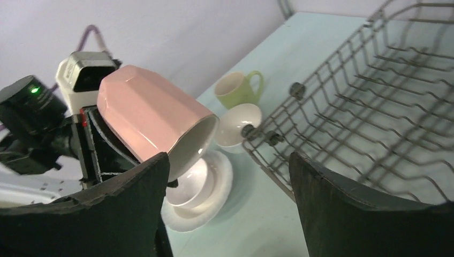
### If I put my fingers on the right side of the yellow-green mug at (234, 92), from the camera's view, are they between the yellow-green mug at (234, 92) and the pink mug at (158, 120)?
no

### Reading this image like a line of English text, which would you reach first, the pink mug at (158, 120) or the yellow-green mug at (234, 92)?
the pink mug

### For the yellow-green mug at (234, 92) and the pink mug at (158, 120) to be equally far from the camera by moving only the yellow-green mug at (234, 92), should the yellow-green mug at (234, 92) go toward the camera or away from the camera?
toward the camera

